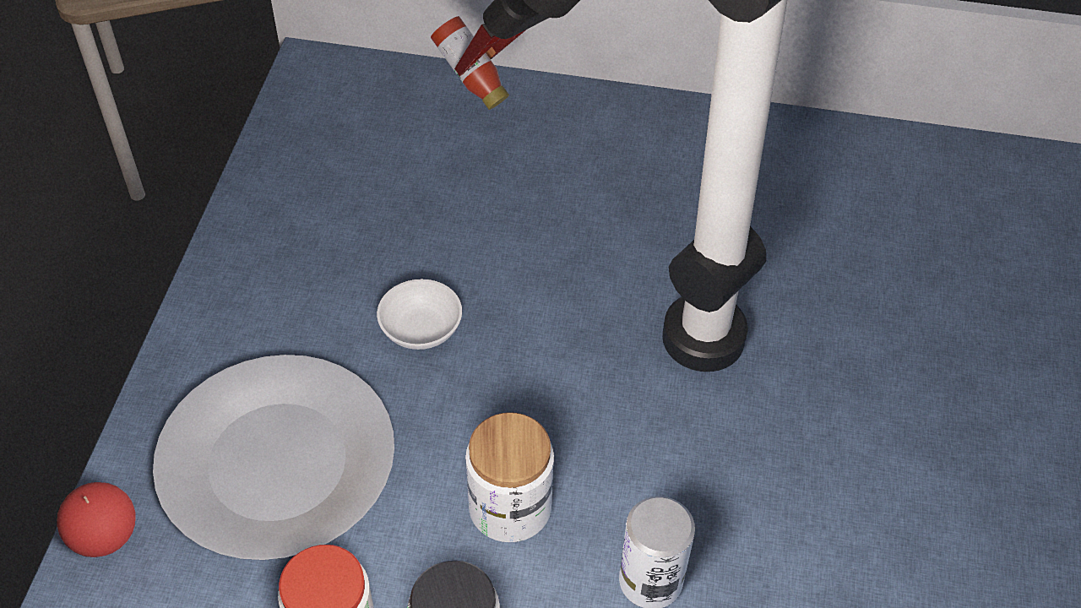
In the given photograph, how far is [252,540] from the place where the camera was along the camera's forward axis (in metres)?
1.343

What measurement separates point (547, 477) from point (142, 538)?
437 mm

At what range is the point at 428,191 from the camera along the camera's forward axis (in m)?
1.672

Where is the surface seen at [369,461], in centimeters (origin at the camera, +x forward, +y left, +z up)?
(140.4, 18.6, -17.1)

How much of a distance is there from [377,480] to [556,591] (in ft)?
0.741

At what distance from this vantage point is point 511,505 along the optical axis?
4.242ft

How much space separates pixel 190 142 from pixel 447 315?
1270 millimetres

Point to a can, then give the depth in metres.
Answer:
(655, 551), 1.222 metres

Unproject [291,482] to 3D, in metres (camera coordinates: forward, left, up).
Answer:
(1.397, 0.269, -0.193)

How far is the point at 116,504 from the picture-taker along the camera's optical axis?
1.312 meters

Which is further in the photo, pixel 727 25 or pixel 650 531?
pixel 650 531

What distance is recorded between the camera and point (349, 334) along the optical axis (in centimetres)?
152.6

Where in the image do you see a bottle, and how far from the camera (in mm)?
(479, 72), 1496 mm

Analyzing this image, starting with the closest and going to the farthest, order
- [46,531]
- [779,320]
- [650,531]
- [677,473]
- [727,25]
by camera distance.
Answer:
1. [727,25]
2. [650,531]
3. [677,473]
4. [779,320]
5. [46,531]

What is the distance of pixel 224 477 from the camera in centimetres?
139.9

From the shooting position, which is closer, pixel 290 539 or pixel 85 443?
pixel 290 539

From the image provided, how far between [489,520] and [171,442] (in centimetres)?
36.6

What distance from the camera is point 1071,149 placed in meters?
1.736

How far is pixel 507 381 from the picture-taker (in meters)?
1.488
